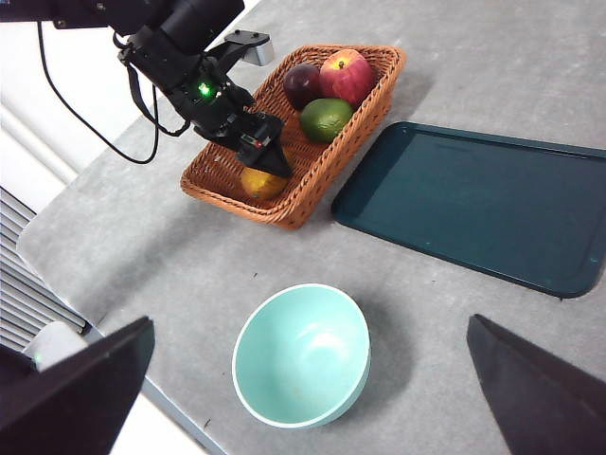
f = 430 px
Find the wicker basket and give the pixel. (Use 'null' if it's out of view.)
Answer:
(311, 180)
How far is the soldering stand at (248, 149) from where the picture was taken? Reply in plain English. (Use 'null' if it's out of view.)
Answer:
null
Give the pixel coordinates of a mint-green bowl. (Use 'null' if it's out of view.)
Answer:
(301, 355)
